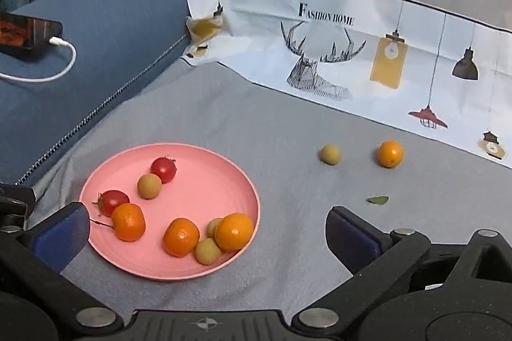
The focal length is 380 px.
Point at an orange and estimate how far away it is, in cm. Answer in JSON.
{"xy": [182, 235], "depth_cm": 35.7}
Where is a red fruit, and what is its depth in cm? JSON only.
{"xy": [162, 167], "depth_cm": 44.9}
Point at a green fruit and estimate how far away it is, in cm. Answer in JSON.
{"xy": [207, 251], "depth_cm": 35.7}
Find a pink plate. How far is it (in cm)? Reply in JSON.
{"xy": [210, 187], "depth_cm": 45.0}
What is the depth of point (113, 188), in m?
0.43
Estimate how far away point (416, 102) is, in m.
0.64
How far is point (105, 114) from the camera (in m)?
0.55
